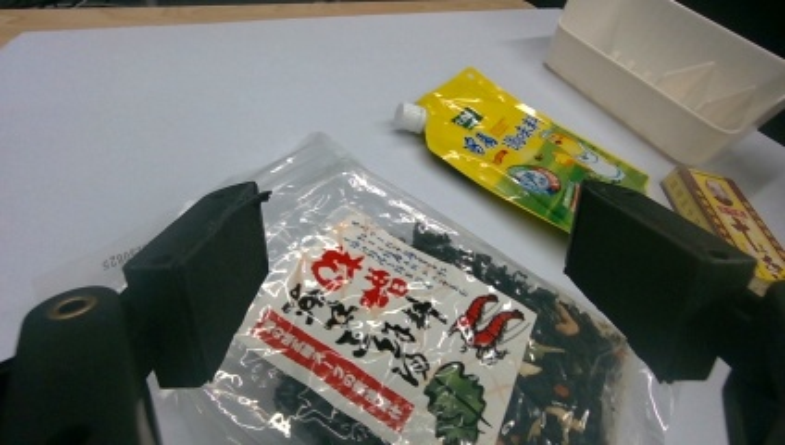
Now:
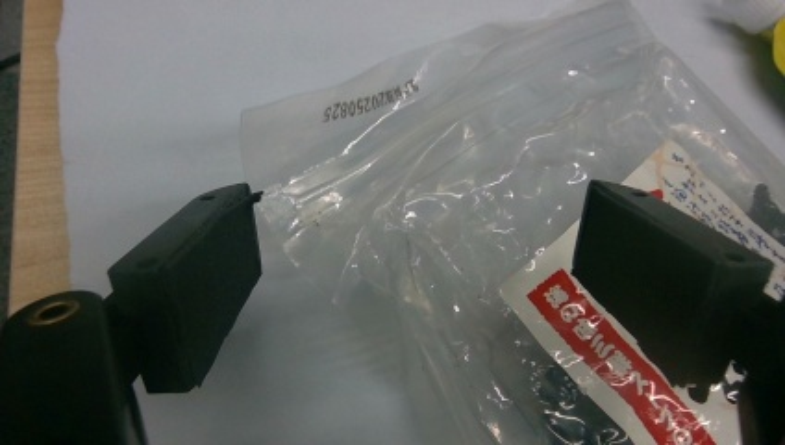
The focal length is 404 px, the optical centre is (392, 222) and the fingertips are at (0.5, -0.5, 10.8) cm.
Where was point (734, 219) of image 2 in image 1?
[395, 248]
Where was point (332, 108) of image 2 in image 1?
[108, 260]
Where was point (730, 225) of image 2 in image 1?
[392, 252]
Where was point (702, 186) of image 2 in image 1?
[372, 234]
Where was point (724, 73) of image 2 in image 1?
[407, 159]
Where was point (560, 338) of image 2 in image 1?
[266, 344]
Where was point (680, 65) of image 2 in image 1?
[360, 168]
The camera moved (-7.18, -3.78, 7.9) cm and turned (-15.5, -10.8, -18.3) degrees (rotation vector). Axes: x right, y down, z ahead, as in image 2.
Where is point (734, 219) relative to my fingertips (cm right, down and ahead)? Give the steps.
Match in image 1: (395, 248)
Lens distortion: small
With the camera's turn undone = (395, 248) rotated by (15.5, 10.8, 18.3) degrees = (481, 151)
Disparity in x = 481 - 734 = -253 px
Pixels from centre = 481 - 392 = 89 px
Depth = (focal length * move right - pixels from centre * move ahead) / disparity = (404 * (-7.18) - 89 * 7.9) / (-253) = (-2900.72 - 703.1) / (-253) = -3603.82 / (-253) = 14.2 cm
Right of the camera ~ 12.2 cm
Down from the camera ~ -0.1 cm
Offset = (right, down, depth) - fingertips = (12.2, -0.1, 14.2) - (0.5, -0.5, 10.8) = (11.7, 0.4, 3.4) cm
Between the fingers? no
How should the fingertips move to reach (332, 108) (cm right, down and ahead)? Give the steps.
Match in image 1: (108, 260)
Lens distortion: small
With the camera's turn undone = (108, 260) rotated by (15.5, 10.8, 18.3) degrees = (220, 79)
Disparity in x = 220 - 332 = -112 px
Pixels from centre = 220 - 392 = -172 px
Depth = (focal length * move right - pixels from centre * move ahead) / disparity = (404 * (-7.18) - (-172) * 7.9) / (-112) = (-2900.72 - (-1358.8)) / (-112) = -1541.92 / (-112) = 13.8 cm
Right of the camera = (x - centre x) * depth / focal length = (332 - 392) * 13.8 / 404 = -2.0 cm
Down from the camera = (y - centre y) * depth / focal length = (108 - 222) * 13.8 / 404 = -3.9 cm
Offset = (right, down, depth) - fingertips = (-2.0, -3.9, 13.8) - (0.5, -0.5, 10.8) = (-2.5, -3.4, 3.0) cm
Between the fingers? no
